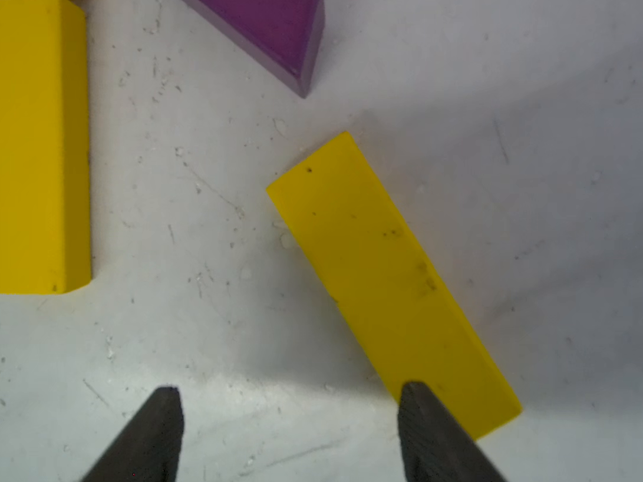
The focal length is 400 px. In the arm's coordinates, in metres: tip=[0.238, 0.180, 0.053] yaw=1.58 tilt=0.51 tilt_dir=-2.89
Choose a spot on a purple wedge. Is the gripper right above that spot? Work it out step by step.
Purple wedge: pixel (247, 0)
Where the gripper would land: (305, 343)
Offset right in the picture ≈ -0.013 m
Offset up in the picture ≈ 0.098 m
Picture right, in the arm's axes = (cos(yaw), sin(yaw)) = (cos(1.58), sin(1.58)) = (-0.009, 1.000)
Picture up, in the arm's axes = (-sin(yaw), cos(yaw)) = (-1.000, -0.009)
Move = offset right × picture right + offset up × picture up = -0.013 × (-0.009, 1.000) + 0.098 × (-1.000, -0.009) = (-0.098, -0.014) m
Goal = tip + move = (0.238, 0.180) + (-0.098, -0.014) = (0.140, 0.166) m
Distance to move = √((-0.098)² + (-0.014)²) = 0.099 m
Lined up (within 0.02 m)? 0.099 ≥ 0.02, so no
